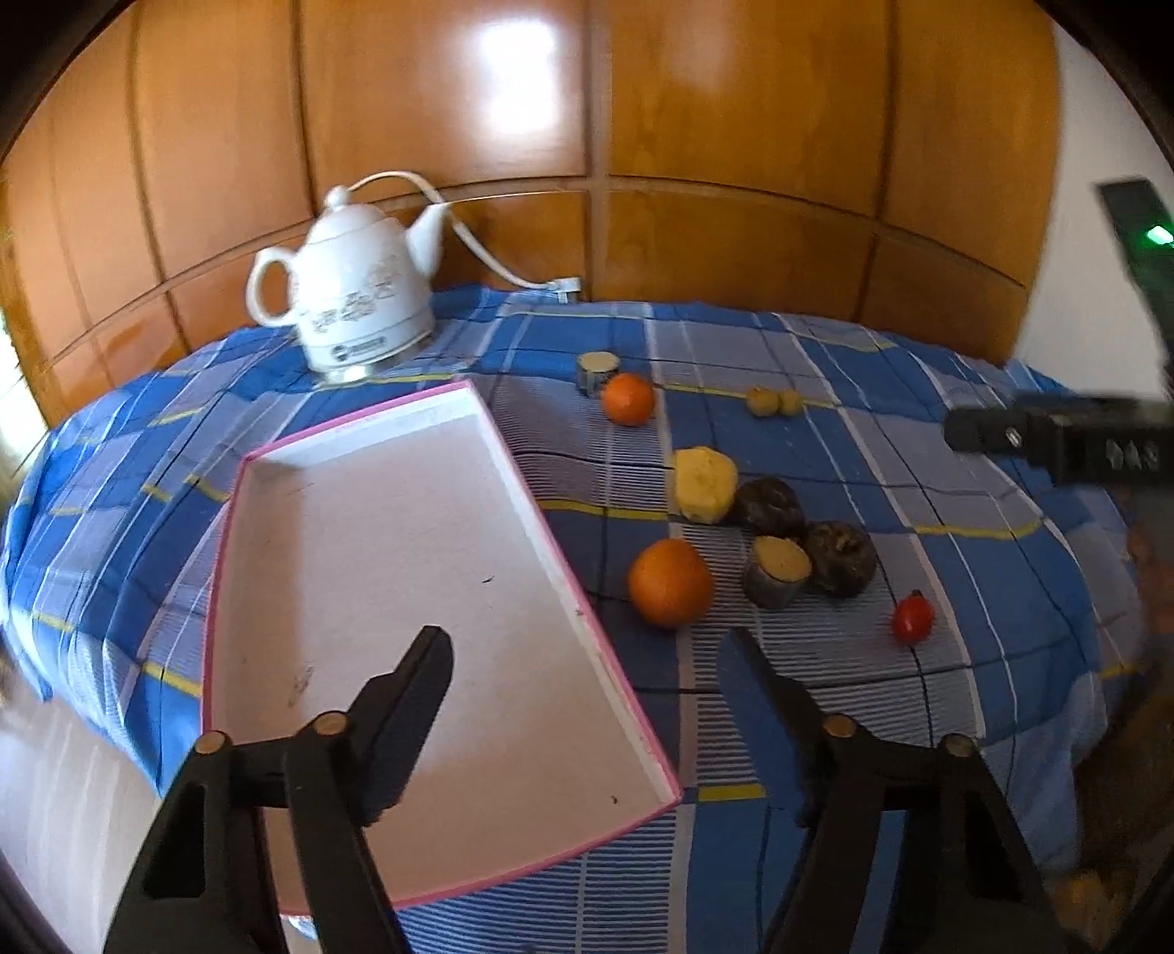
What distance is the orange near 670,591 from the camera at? I'd estimate 0.186 m.
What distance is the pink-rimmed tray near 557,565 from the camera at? I'd estimate 0.199 m.
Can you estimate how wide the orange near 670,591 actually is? 0.037 m
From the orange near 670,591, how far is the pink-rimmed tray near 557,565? Close to 0.051 m.
